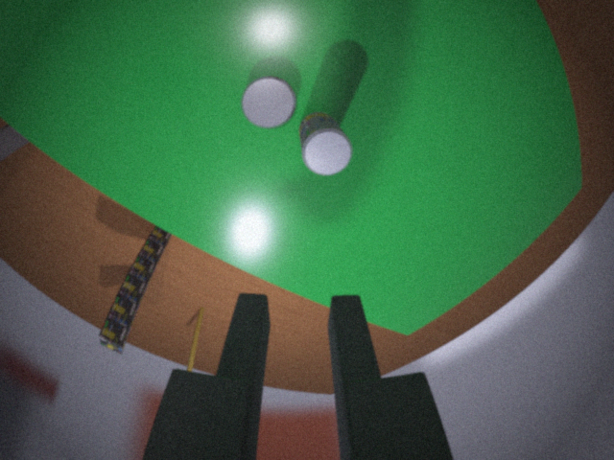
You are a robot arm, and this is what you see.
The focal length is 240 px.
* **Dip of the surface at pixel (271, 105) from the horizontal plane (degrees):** 0
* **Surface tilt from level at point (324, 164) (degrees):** 0
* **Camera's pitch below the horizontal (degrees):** 51
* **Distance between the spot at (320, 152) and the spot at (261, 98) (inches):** 5.3
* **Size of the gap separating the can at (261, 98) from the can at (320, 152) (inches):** 0.9
